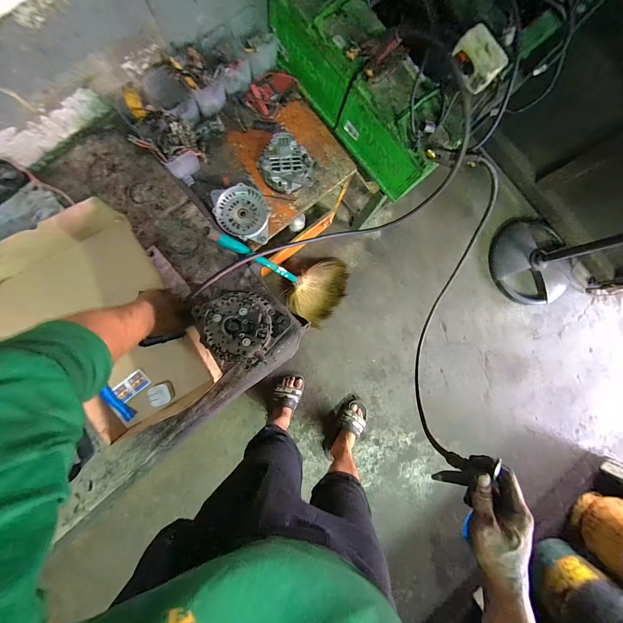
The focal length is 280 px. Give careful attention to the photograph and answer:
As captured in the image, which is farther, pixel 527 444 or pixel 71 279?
pixel 527 444

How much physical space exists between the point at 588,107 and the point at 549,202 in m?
0.391

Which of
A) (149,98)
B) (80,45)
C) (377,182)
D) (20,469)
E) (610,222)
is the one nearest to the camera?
(20,469)

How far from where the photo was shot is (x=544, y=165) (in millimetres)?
1231

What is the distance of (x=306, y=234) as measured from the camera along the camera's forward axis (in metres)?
1.114

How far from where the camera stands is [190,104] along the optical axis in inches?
28.10

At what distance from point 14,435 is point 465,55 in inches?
35.12

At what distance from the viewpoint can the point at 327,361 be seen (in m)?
1.264

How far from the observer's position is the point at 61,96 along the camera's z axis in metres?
0.610

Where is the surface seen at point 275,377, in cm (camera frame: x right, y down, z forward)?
(-16.1, 29.5, 123.9)

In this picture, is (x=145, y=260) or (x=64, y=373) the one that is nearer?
(x=64, y=373)

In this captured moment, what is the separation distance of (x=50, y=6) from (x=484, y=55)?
814 millimetres

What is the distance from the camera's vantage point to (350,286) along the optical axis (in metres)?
1.288

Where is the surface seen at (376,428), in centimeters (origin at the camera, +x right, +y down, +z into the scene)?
(29.8, 53.7, 127.4)

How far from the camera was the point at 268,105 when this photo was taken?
0.784 meters

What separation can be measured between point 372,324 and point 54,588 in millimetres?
1579

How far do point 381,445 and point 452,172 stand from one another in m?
1.124

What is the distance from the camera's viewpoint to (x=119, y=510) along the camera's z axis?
114.6 centimetres

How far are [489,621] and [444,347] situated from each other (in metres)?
1.084

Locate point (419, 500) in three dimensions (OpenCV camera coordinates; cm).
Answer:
(50.3, 87.8, 128.5)

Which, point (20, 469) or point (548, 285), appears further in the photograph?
point (548, 285)

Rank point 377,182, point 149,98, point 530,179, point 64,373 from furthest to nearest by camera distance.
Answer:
1. point 530,179
2. point 377,182
3. point 149,98
4. point 64,373

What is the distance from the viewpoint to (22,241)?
545 mm
